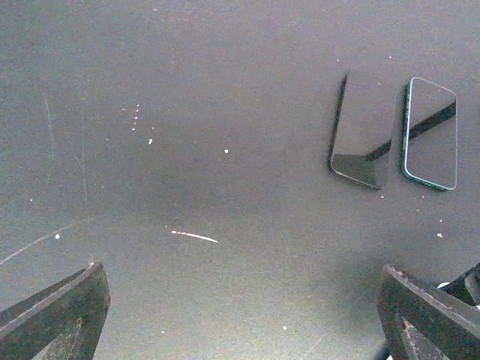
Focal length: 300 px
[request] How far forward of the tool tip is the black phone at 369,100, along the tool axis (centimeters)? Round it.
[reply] The black phone at 369,100: 30 cm.
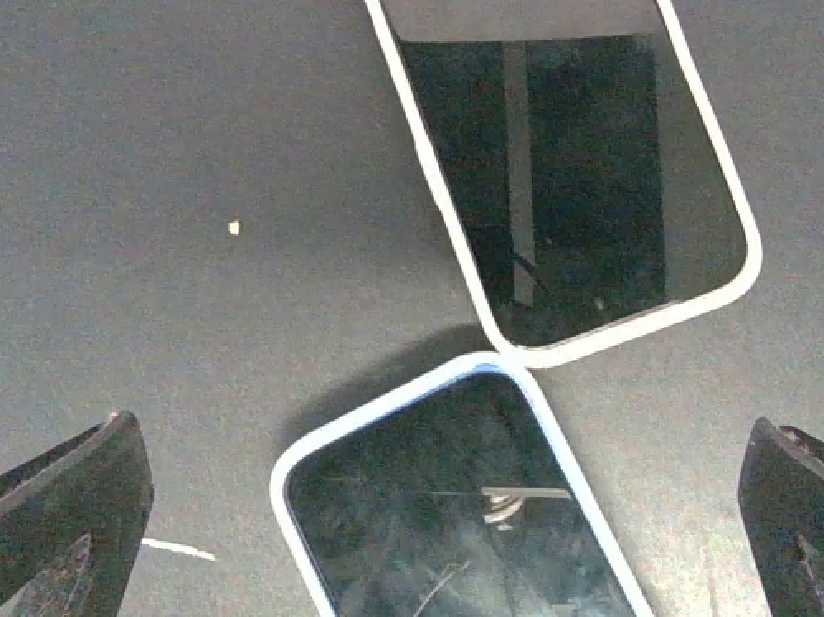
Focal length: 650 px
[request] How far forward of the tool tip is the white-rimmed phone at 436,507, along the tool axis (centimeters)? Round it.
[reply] The white-rimmed phone at 436,507: 5 cm.
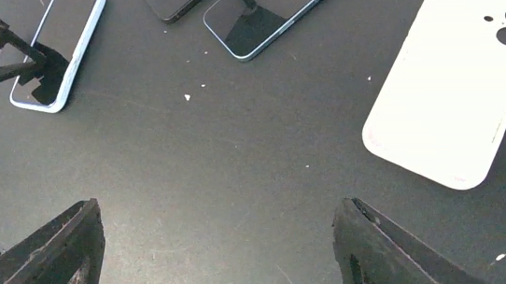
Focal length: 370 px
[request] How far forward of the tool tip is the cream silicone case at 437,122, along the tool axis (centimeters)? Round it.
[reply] The cream silicone case: 15 cm.
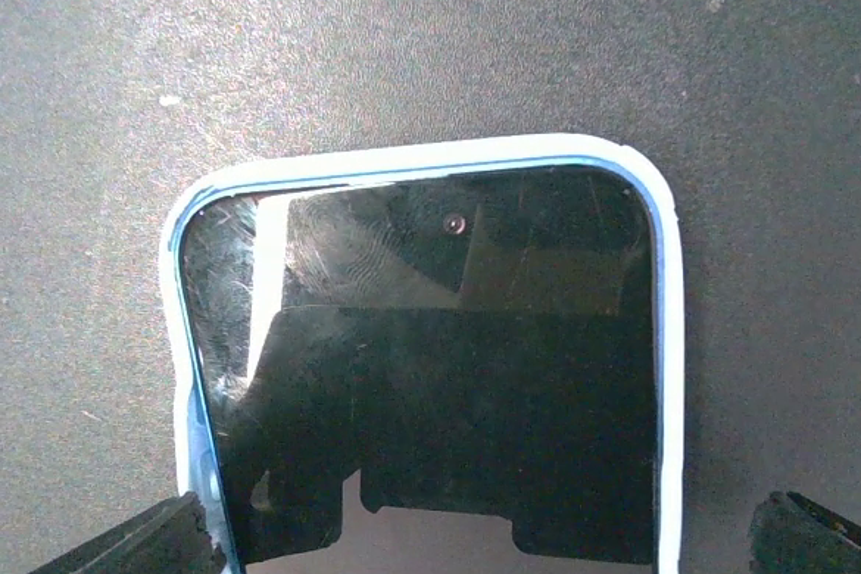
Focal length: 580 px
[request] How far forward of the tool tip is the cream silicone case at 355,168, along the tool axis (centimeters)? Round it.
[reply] The cream silicone case: 2 cm.
